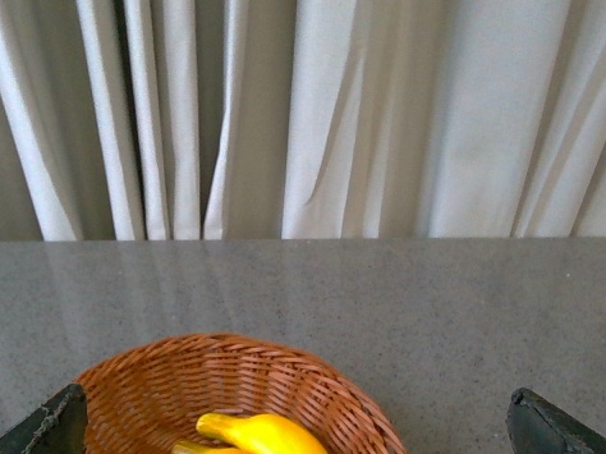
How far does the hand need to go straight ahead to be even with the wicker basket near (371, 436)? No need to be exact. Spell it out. fifteen centimetres
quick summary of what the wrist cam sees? A brown woven basket with yellow banana-like items in it sits on a grey surface, with pale curtains behind and dark gripper tips at the lower corners.
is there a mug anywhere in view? No, no mug visible.
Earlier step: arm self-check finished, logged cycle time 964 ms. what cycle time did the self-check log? The self-check logged a cycle time of 964 ms.
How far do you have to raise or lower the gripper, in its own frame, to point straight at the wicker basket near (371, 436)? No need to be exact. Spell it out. down: sixteen centimetres
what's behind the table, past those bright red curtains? The curtains are off-white, not red.
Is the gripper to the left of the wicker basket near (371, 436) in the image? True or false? true
